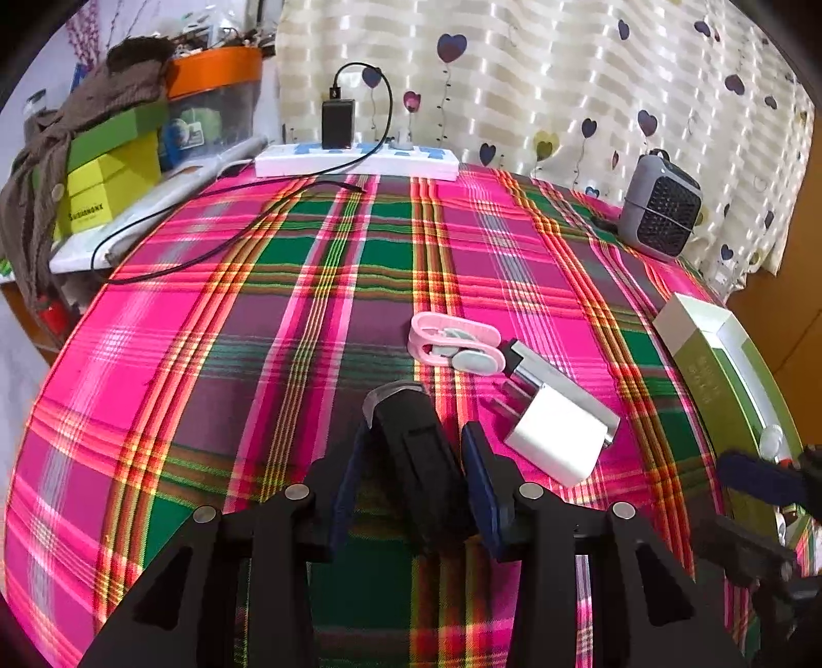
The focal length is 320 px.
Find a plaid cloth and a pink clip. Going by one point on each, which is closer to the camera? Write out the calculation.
Plaid cloth: at (198, 386), depth ~ 13.3 cm
Pink clip: at (426, 326), depth ~ 16.0 cm
Compare the depths: 13.3 < 16.0
Answer: plaid cloth
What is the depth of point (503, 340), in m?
0.174
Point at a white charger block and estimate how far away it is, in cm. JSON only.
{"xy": [555, 434], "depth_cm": 11.9}
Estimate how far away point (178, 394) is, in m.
0.127
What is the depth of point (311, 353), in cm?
15.6
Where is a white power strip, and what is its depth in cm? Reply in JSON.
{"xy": [281, 159], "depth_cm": 30.9}
